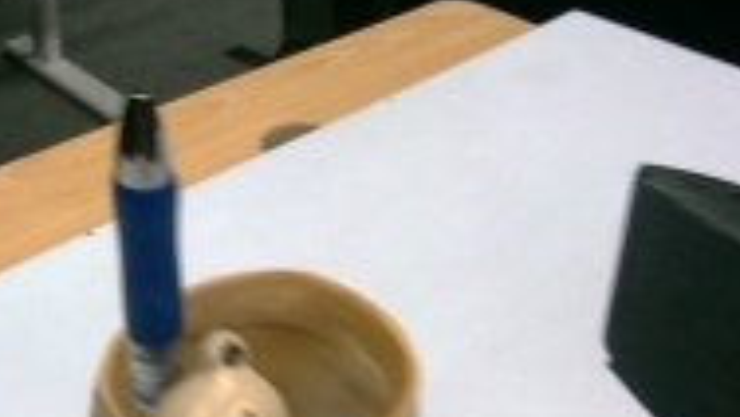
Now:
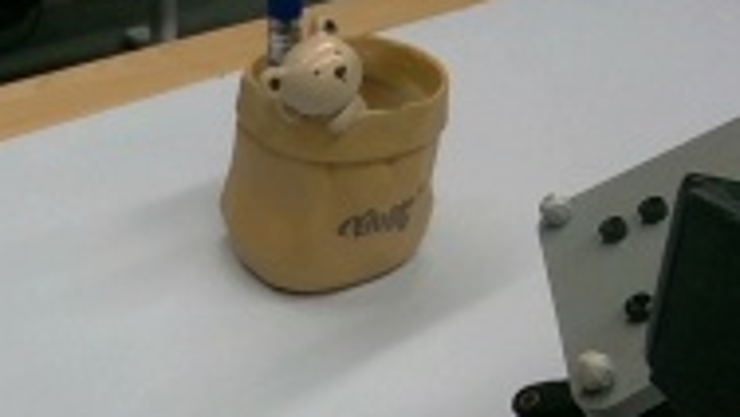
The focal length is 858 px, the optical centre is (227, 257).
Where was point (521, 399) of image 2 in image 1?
out of view
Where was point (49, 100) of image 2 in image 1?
out of view
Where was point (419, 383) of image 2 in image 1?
out of view
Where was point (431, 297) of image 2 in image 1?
out of view
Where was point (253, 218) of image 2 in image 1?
out of view
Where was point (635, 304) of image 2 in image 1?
out of view
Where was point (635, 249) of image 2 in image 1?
out of view
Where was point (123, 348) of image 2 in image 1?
out of view
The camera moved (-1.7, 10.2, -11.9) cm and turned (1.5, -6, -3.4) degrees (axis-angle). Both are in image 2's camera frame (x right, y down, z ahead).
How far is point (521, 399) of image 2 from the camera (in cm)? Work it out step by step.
In image 1: out of view, so can't triangulate
Depth: about 21.7 cm
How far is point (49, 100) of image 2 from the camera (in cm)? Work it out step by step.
In image 1: out of view, so can't triangulate
Depth: about 51.0 cm
